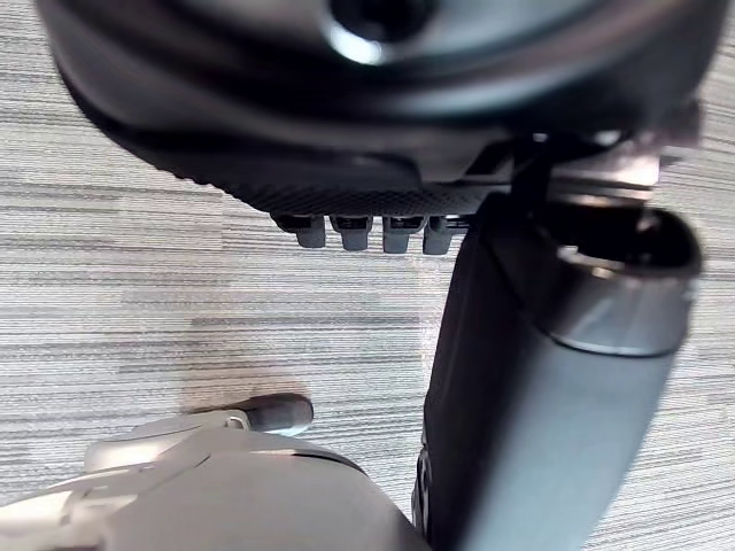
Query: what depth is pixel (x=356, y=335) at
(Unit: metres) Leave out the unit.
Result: 0.575
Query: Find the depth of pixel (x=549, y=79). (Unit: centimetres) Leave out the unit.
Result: 4.2
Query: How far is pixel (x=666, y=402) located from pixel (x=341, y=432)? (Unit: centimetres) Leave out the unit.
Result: 67.6
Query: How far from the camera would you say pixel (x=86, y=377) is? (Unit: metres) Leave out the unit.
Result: 0.496
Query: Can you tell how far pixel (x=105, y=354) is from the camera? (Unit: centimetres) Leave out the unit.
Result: 50.3
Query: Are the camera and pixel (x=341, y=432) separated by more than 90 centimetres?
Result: nope
